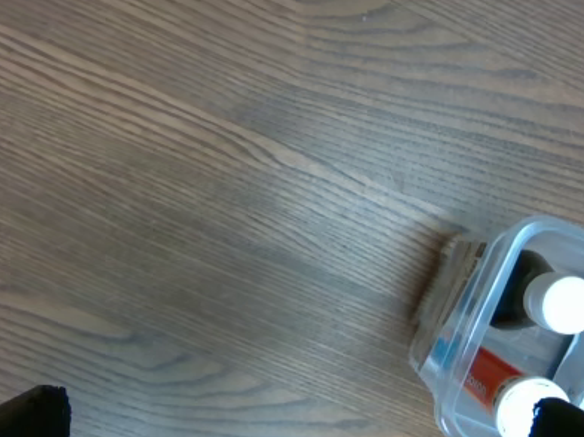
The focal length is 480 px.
Right now, the container at (549,354) is 13.2 inches from the gripper tips.
